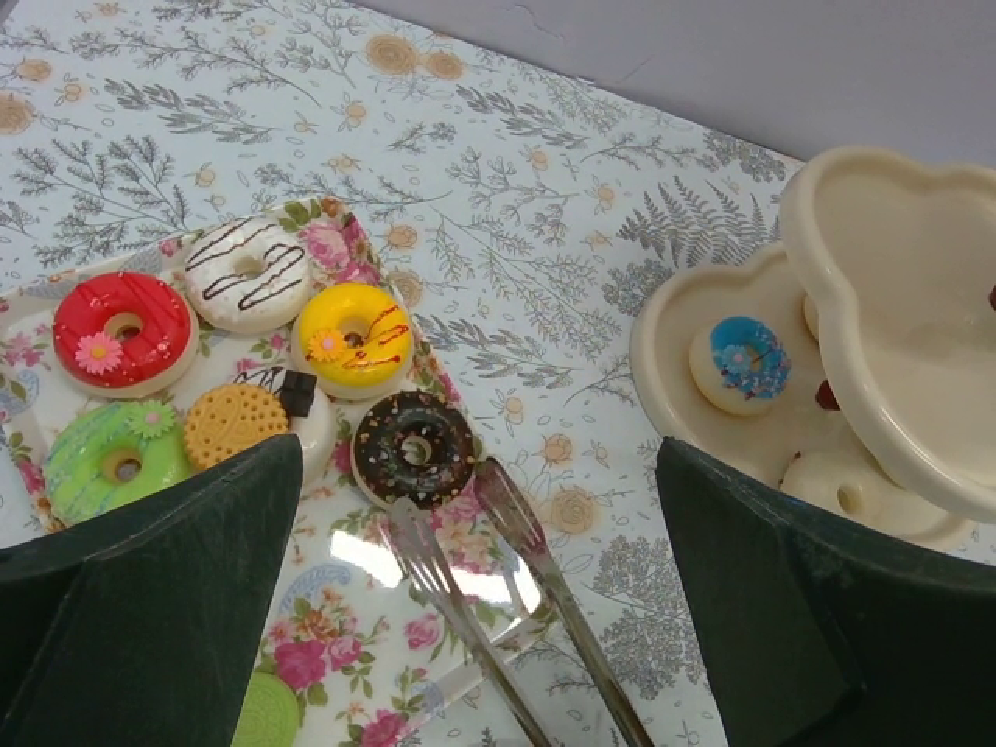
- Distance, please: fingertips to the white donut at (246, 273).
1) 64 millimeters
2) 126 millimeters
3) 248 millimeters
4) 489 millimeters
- 3
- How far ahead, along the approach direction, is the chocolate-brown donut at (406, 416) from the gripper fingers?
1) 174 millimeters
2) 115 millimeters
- 2
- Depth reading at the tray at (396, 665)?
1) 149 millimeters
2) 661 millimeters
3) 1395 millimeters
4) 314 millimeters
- 4
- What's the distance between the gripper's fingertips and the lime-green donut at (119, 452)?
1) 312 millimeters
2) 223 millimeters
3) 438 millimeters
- 2
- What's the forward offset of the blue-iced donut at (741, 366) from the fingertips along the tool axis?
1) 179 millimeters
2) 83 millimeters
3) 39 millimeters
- 1
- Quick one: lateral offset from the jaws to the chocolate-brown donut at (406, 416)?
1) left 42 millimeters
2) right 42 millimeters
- 1
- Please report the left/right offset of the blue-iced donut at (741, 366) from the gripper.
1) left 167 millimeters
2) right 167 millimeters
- 2
